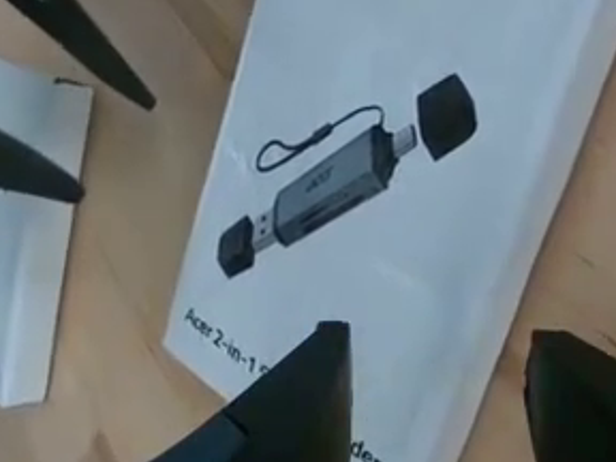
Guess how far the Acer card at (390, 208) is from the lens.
Approximately 13.2 cm

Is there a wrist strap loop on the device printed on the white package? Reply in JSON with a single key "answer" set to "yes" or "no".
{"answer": "yes"}

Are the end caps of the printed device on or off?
Off, both removed

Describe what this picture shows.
A white Acer package printed with a small grey USB device lies on a wooden surface, with dark gripper fingers in front of it and part of another white object at the left.

